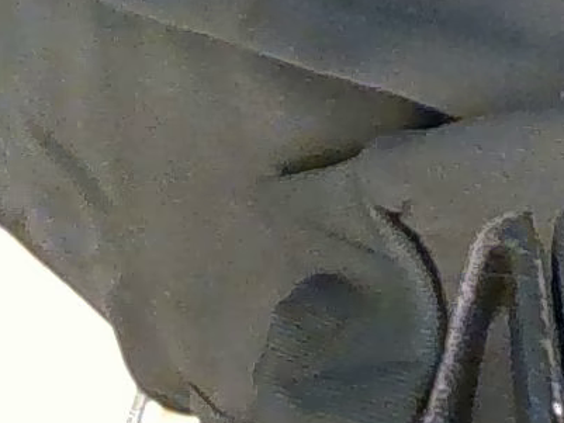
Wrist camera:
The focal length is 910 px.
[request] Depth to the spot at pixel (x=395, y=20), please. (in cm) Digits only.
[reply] 23.1
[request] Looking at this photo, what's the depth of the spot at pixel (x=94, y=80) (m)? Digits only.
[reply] 0.319
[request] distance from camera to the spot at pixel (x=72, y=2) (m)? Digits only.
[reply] 0.311
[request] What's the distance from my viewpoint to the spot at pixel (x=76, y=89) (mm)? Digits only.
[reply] 327
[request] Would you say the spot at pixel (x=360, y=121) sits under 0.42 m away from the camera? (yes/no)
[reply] Yes
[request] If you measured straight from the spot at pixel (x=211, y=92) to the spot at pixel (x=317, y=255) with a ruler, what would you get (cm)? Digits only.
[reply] 5.8
